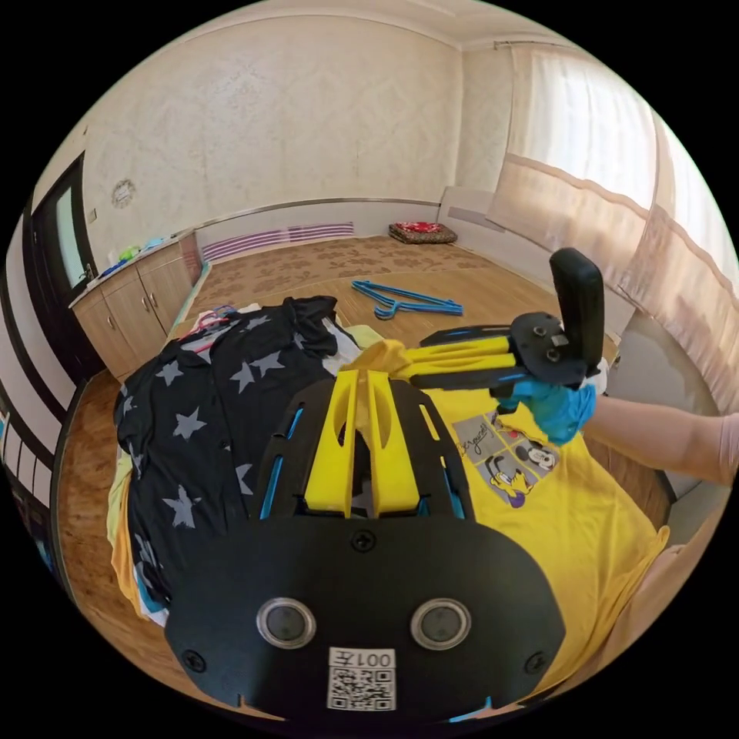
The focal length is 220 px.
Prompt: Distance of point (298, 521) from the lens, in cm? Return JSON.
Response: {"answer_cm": 5.0}

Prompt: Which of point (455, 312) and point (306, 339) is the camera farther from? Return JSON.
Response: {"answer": "point (455, 312)"}

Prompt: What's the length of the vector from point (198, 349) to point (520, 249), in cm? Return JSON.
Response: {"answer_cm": 220.9}

